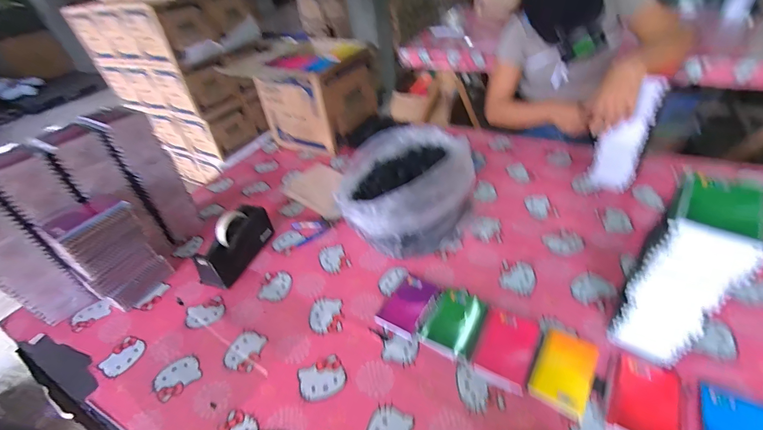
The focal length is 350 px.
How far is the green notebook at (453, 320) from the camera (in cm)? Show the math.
Opposite edges: (468, 293), (439, 353)
Actual size ≈ 12.7 cm
Apparent size = √((468 - 439)² + (353 - 293)²) = 67 px
Depth = focal length · actual size / apparent size = 350 · 12.7 / 67 = 66.3 cm
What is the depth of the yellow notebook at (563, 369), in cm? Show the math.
Opposite edges: (578, 337), (551, 407)
Actual size ≈ 12.3 cm
Apparent size = √((578 - 551)² + (407 - 337)²) = 75 px
Depth = focal length · actual size / apparent size = 350 · 12.3 / 75 = 57.4 cm
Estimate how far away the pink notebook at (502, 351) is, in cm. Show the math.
Opposite edges: (519, 317), (495, 385)
Actual size ≈ 12.9 cm
Apparent size = √((519 - 495)² + (385 - 317)²) = 72 px
Depth = focal length · actual size / apparent size = 350 · 12.9 / 72 = 62.7 cm
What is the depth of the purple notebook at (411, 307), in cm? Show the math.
Opposite edges: (422, 279), (391, 331)
Actual size ≈ 12.3 cm
Apparent size = √((422 - 391)² + (331 - 279)²) = 61 px
Depth = focal length · actual size / apparent size = 350 · 12.3 / 61 = 70.6 cm
